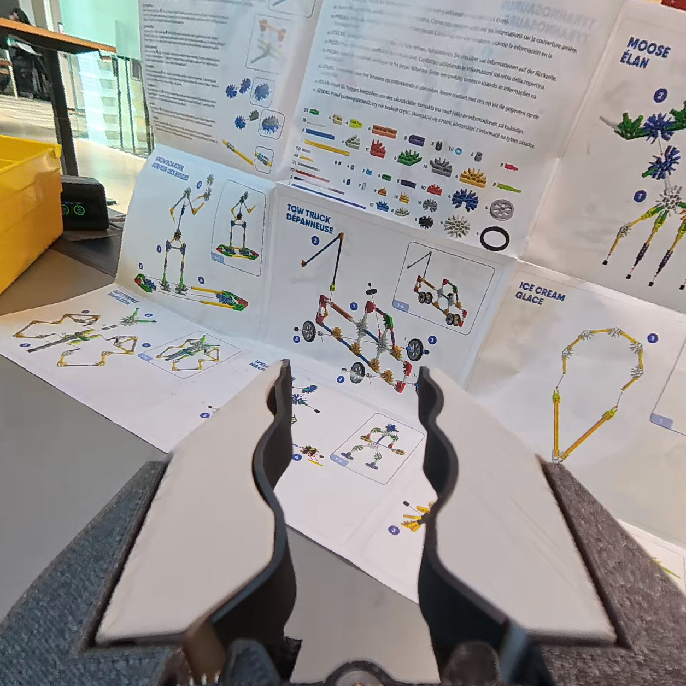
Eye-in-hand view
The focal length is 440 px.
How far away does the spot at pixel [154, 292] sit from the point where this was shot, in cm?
Estimated at 46.4 cm.
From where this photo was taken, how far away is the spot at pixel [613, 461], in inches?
I'd say 11.4 in.
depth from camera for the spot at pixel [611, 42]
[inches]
Depth: 11.0 in.
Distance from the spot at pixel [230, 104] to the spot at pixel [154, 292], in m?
That's roughly 0.188 m.
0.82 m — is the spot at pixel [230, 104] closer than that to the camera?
Yes
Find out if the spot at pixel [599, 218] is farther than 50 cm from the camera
No
